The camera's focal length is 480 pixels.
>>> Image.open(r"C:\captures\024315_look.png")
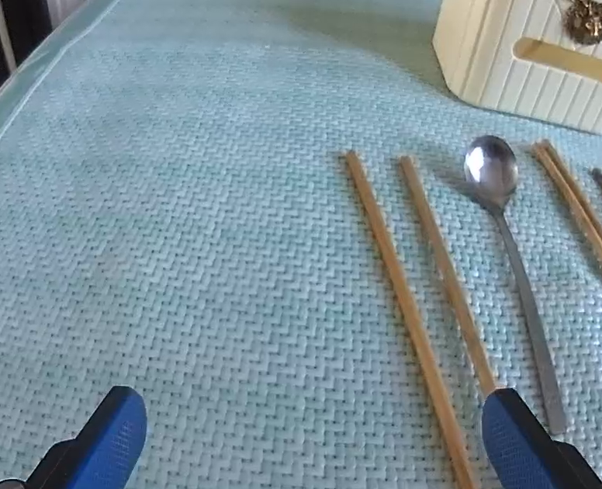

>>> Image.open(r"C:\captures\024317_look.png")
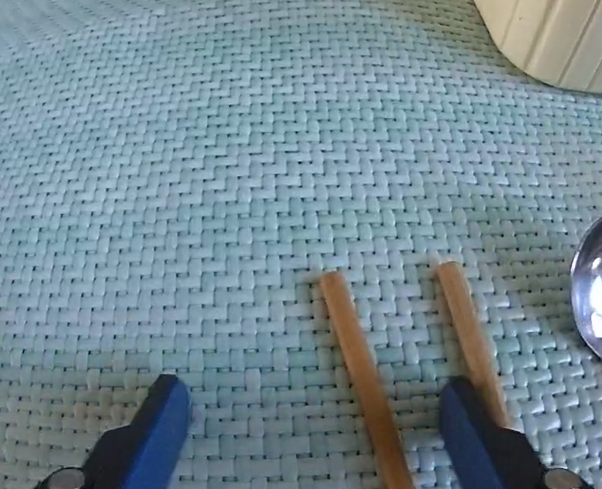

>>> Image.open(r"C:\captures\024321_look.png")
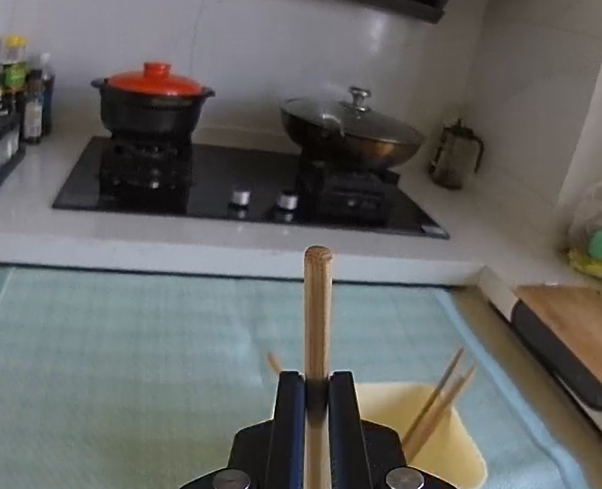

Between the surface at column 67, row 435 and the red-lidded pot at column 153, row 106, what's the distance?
roughly 59.9 cm
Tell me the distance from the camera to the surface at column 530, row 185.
roughly 104.7 cm
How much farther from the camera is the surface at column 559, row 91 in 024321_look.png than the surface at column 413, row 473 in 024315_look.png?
78.5 cm
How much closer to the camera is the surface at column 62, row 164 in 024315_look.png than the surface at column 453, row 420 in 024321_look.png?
11.9 cm
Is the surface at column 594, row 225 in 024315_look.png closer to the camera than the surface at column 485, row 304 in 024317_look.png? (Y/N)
N
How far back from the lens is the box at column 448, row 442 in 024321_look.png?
roughly 38.0 cm
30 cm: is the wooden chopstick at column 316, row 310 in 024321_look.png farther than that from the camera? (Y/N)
N
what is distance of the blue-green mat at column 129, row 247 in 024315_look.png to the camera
roughly 23.0 cm
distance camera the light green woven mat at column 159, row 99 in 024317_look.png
roughly 17.0 cm
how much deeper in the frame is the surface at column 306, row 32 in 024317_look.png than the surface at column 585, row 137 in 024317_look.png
roughly 2.7 cm
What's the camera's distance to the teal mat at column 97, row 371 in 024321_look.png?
roughly 51.3 cm
